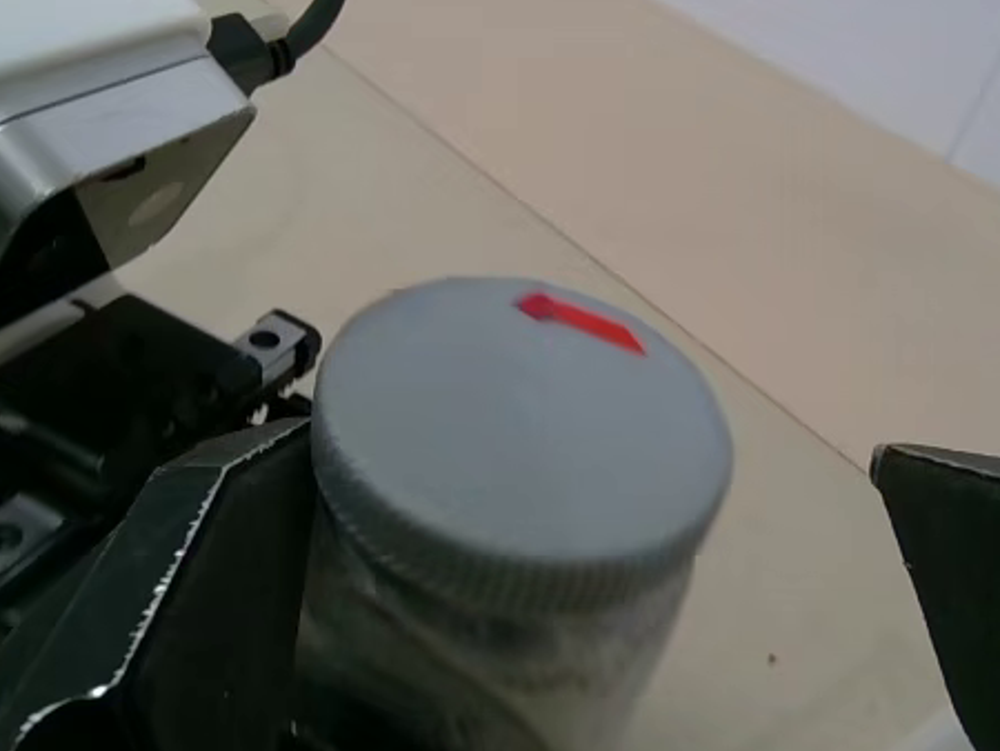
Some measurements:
- Planning a pinch grasp on the grey lid: how wide is it (cm)?
= 4.5
- Give me the direct distance from the red strip at pixel x=536, y=305 to the grey lid at pixel x=521, y=449. Report lengths in cm.
= 2.6
